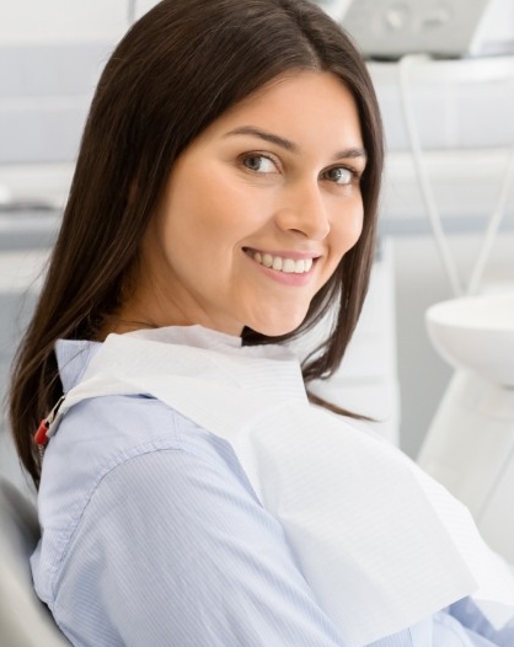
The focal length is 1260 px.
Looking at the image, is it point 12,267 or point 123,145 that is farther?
point 12,267

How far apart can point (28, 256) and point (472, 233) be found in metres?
0.95

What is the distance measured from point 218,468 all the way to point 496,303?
1174 mm

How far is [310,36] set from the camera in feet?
3.70

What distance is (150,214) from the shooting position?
112 cm

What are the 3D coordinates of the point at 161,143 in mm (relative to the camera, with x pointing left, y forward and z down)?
(82, 1087, -155)

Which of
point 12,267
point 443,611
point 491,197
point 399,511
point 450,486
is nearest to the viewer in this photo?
point 399,511

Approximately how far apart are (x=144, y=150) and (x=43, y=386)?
0.25m

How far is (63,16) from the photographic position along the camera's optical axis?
2.96 meters

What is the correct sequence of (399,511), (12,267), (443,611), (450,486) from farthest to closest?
(12,267) > (450,486) > (443,611) > (399,511)

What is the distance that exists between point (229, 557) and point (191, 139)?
15.6 inches

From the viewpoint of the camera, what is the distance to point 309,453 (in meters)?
1.00

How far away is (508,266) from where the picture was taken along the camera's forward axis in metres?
2.74

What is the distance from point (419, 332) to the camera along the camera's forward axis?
9.66 feet

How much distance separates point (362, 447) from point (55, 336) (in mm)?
314

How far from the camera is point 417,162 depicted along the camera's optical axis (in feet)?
7.99

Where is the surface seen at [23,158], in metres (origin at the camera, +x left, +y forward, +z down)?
(0.56, 3.01, -0.39)

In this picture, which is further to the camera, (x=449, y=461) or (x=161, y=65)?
(x=449, y=461)

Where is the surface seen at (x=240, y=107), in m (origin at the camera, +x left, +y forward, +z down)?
(0.01, 1.09, -0.19)

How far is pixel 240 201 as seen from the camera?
3.60 feet

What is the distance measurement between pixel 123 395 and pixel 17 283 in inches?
56.0

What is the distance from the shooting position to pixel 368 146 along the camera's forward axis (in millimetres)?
1194

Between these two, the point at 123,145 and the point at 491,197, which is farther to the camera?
the point at 491,197
